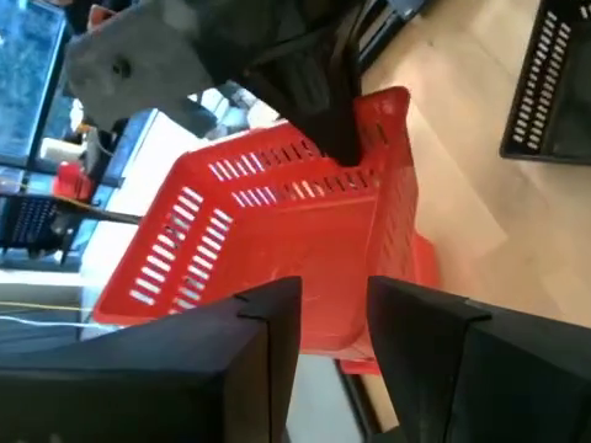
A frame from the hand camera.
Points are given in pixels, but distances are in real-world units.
How far are pixel x=37, y=20 and pixel x=520, y=156 from each other?
about 2908 millimetres

Which is further into the scene, pixel x=60, y=311 or pixel x=56, y=244?
pixel x=60, y=311

Can you tell if pixel x=37, y=20 is more than 6000 millimetres away from the camera?
no

What's the distance to pixel x=520, y=156 from the camera position?
about 354 millimetres

